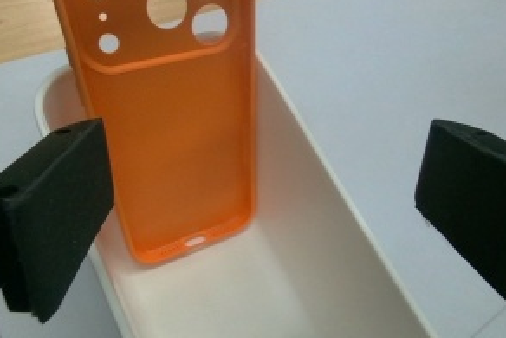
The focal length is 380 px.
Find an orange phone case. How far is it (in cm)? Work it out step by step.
Position in the image: (168, 111)
Edges: (89, 114), (256, 111)
Apparent span = √((256 - 89)² + (114 - 111)²) = 167 px
Real span ≈ 7.5 cm
Distance from the camera = focal length × real span / apparent span = 380 × 7.5 / 167 = 17.1 cm
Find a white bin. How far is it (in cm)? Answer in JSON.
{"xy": [342, 250], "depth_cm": 16.0}
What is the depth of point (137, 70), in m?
0.152
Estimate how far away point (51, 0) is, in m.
0.307
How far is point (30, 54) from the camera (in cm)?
28.1
